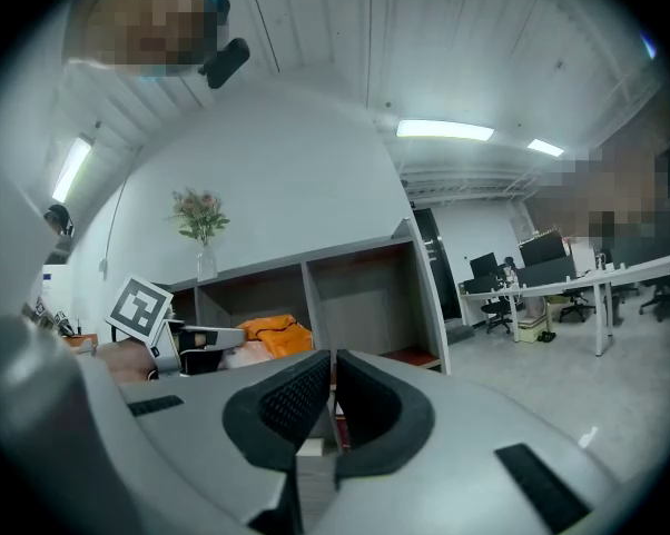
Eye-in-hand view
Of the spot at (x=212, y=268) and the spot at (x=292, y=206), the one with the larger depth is the spot at (x=292, y=206).
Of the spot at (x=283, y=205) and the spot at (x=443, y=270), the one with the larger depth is the spot at (x=443, y=270).
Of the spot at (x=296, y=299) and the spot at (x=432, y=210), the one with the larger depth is the spot at (x=432, y=210).
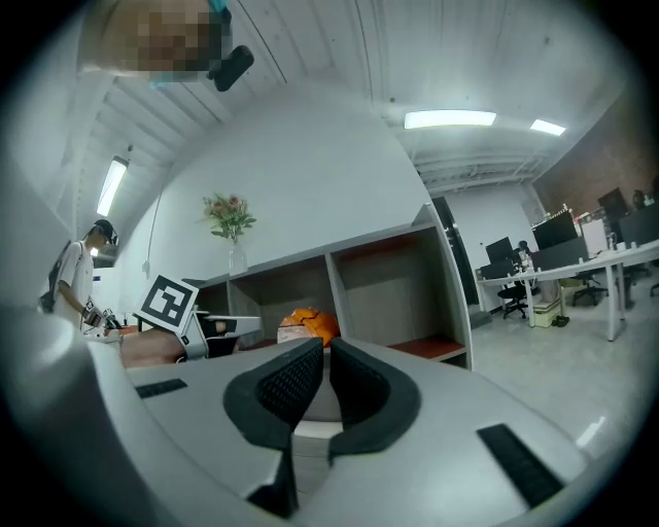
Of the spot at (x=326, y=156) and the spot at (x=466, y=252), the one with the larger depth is the spot at (x=466, y=252).
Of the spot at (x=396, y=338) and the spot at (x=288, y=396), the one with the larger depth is the spot at (x=396, y=338).
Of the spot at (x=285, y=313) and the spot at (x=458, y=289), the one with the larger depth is the spot at (x=285, y=313).
